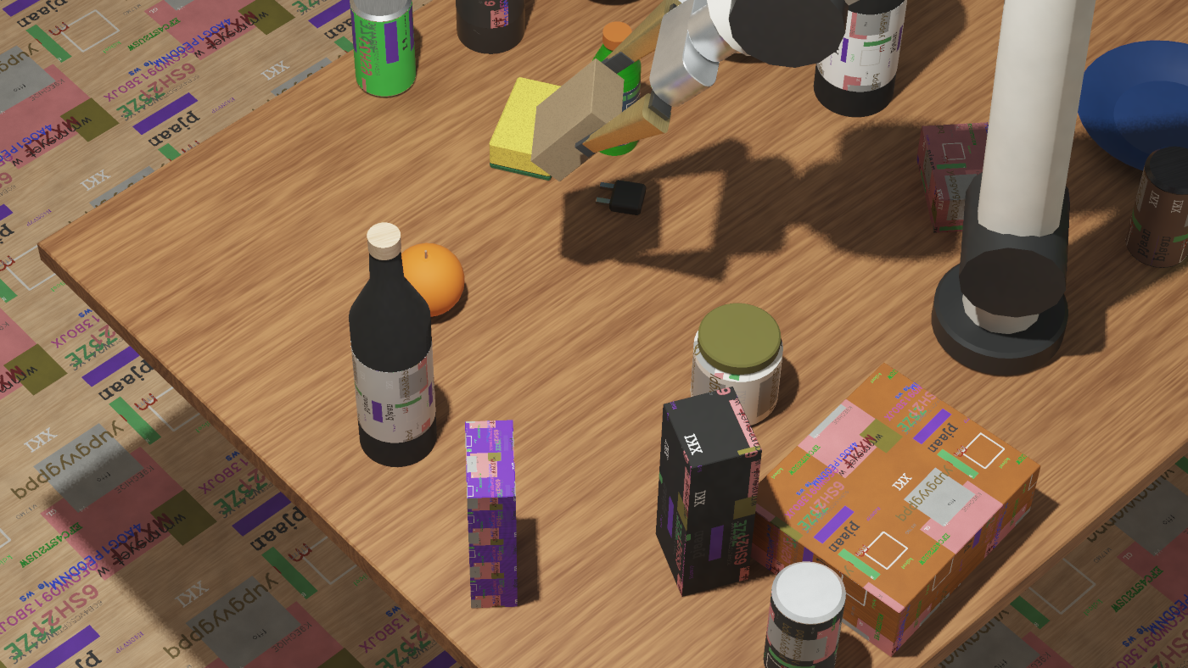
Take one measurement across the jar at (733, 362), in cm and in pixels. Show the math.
Actual span ≈ 8.5 cm
Edge pixels: (693, 358), (780, 368)
Apparent span = √((780 - 693)² + (368 - 358)²) = 88 px
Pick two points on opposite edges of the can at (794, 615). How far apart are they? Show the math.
Actual span ≈ 6.4 cm
Edge pixels: (769, 612), (841, 621)
Apparent span = √((841 - 769)² + (621 - 612)²) = 73 px
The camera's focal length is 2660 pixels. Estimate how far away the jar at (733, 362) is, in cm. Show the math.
Depth = focal length × actual span / apparent span = 2660 × 8.5 / 88 = 256.9 cm
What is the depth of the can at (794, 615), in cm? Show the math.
Depth = focal length × actual span / apparent span = 2660 × 6.4 / 73 = 233.2 cm
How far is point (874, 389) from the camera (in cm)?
256.4
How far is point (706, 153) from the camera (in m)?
2.857
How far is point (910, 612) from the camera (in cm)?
243.3
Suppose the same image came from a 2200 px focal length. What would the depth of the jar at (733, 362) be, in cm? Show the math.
Depth = focal length × actual span / apparent span = 2200 × 8.5 / 88 = 212.5 cm
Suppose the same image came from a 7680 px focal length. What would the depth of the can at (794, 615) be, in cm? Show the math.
Depth = focal length × actual span / apparent span = 7680 × 6.4 / 73 = 673.3 cm
